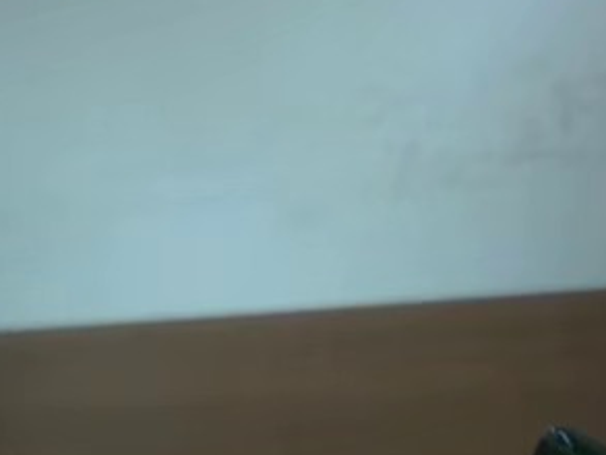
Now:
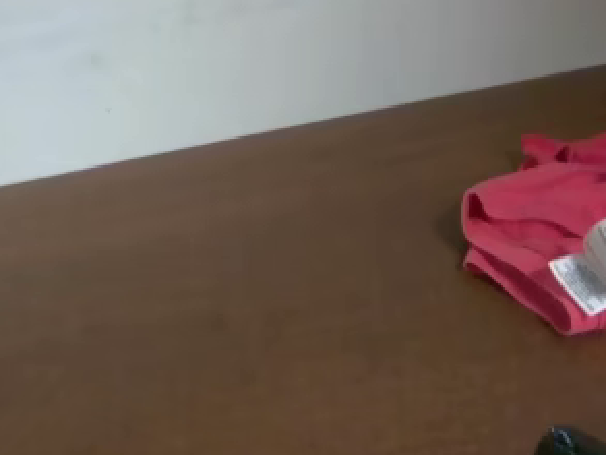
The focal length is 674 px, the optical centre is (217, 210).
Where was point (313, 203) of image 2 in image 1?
[516, 388]
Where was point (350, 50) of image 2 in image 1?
[560, 230]
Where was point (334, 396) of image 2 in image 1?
out of view
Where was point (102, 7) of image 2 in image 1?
[320, 169]
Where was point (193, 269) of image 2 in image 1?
[392, 439]
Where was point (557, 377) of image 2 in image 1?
out of view
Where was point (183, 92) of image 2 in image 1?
[385, 252]
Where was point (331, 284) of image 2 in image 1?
out of view
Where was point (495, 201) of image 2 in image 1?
out of view
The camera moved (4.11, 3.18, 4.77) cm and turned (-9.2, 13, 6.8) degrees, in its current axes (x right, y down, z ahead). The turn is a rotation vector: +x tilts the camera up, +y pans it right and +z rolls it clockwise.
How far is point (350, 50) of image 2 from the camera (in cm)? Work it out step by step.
Match in image 1: (560, 230)
Lens distortion: small
With the camera's turn undone = (560, 230) rotated by (9.2, -13, -6.8) degrees = (381, 94)
Shift in y = 94 - 50 = 44 px
Pixels from centre = 94 - 210 = -116 px
Depth = (focal length * move down - pixels from centre * move ahead) / shift = (674 * 3.18 - (-116) * 4.77) / 44 = (2143.32 - (-553.32)) / 44 = 2696.64 / 44 = 61.3 cm
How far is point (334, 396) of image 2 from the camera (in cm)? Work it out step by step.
Match in image 1: out of view, so can't triangulate
Depth ~ 32.9 cm
